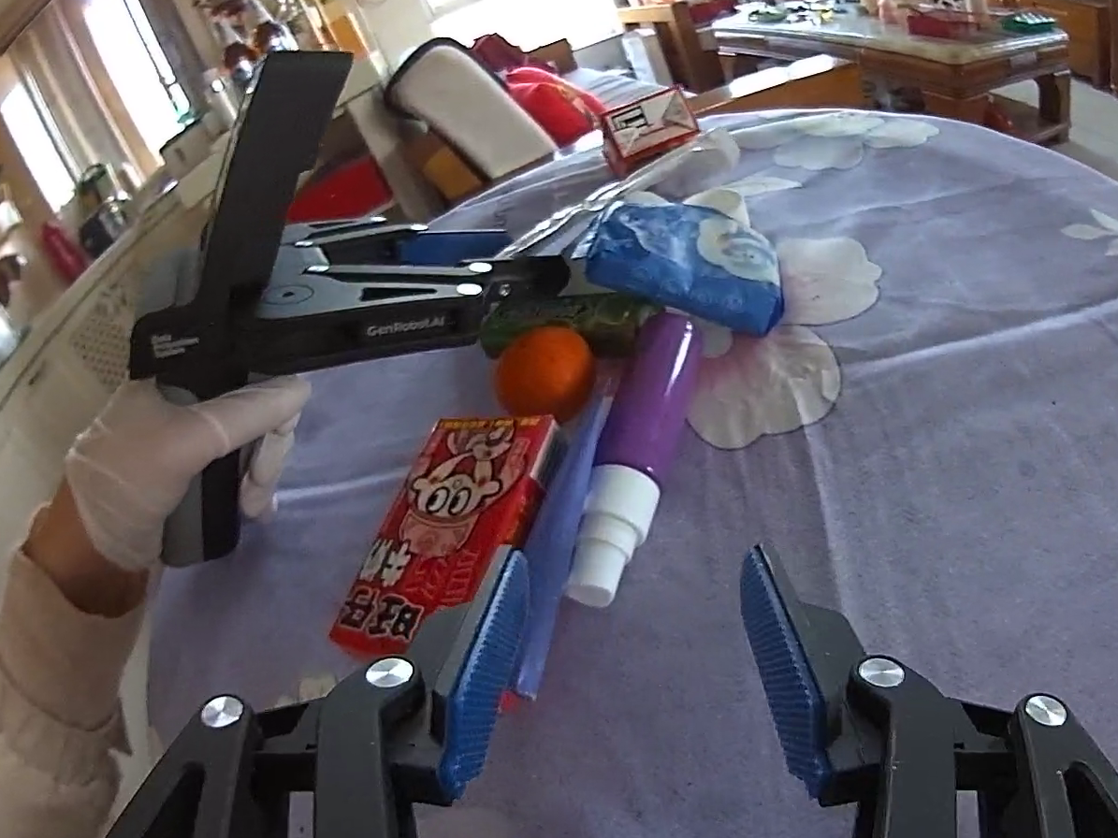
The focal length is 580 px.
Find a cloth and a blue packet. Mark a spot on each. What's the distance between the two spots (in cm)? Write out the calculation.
Cloth: pixel (1022, 434), depth ≈ 14.7 cm
Blue packet: pixel (694, 261), depth ≈ 19.3 cm
Difference in the image plane ≈ 11.5 cm
Depth difference = 19.3 - 14.7 = 4.6 cm
Total distance = √(difference in the image plane² + depth difference²) = √(11.5² + 4.6²) = 12.4 cm
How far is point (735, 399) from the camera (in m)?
0.19
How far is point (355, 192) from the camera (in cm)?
96.5
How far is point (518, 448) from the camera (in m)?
0.17
